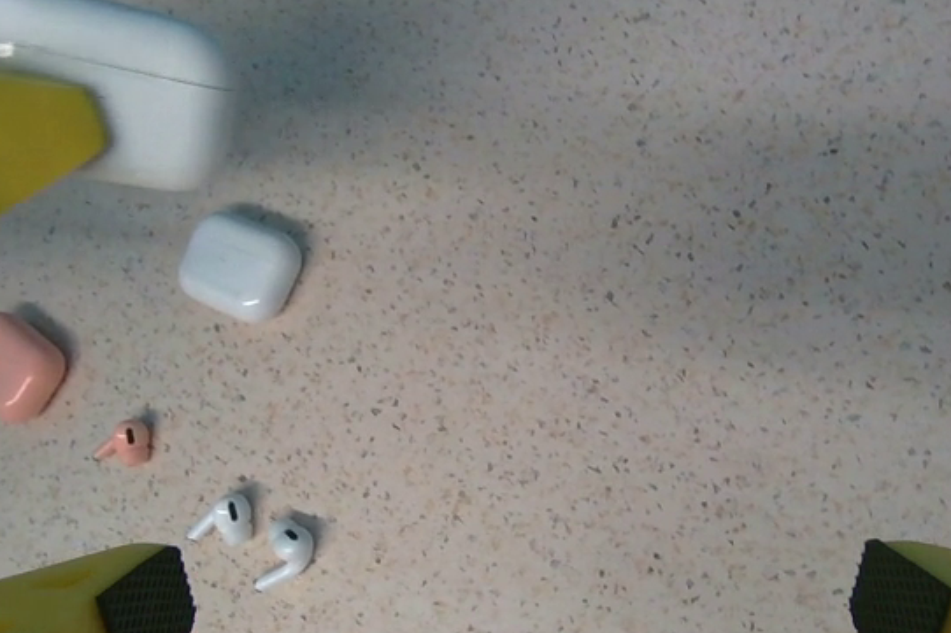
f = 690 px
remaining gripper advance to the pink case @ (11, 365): 22.4 cm
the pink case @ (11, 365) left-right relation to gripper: left
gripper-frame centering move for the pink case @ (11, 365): left: 25.0 cm and down: 9.6 cm
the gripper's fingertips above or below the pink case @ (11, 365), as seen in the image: below
